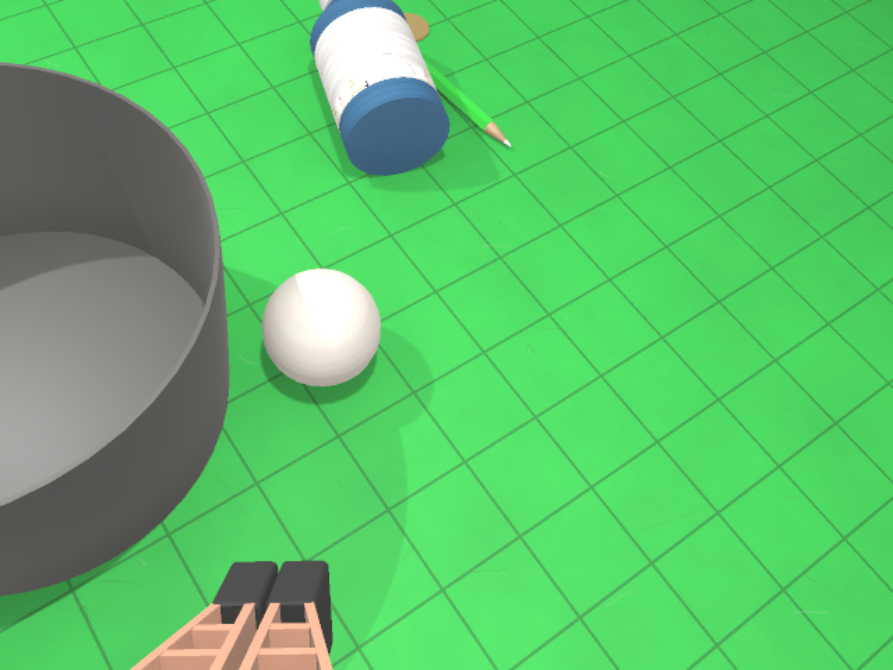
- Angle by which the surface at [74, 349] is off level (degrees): 0
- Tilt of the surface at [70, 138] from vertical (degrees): 4
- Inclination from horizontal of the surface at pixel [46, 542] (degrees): 85
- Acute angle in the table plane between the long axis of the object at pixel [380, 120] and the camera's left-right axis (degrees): 72
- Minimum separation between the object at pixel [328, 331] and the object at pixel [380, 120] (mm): 84
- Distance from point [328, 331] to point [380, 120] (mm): 133
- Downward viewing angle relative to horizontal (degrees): 59
